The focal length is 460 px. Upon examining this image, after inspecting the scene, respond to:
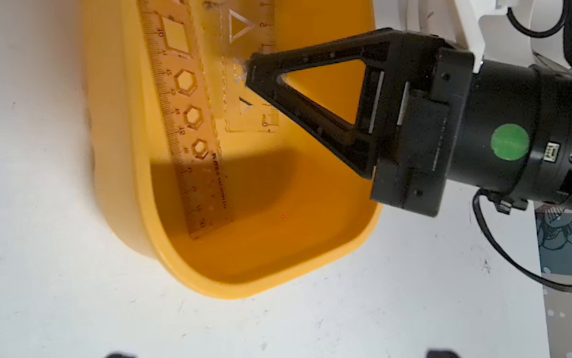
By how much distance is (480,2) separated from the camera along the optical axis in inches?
7.53

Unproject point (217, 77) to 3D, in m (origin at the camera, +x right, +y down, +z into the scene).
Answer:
(-0.040, -0.057, 0.264)

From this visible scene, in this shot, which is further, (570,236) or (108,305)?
(570,236)

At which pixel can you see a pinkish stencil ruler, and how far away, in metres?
[174,29], 0.243 metres

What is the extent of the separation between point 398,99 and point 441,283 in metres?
0.32

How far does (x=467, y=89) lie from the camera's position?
16.8 centimetres

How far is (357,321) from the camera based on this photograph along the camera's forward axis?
36.1cm

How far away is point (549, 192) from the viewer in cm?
18.7

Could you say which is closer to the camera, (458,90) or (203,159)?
(458,90)

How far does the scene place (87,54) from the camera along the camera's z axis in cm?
20.8

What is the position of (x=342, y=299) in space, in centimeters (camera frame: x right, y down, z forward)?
(4.1, 7.9, 35.0)

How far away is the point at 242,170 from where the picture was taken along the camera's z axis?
277 millimetres

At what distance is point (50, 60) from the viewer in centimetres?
20.1

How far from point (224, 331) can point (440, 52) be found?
186mm

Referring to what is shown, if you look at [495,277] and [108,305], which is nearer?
[108,305]

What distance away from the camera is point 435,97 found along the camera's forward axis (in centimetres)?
17.1

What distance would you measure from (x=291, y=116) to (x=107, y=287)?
0.11 meters
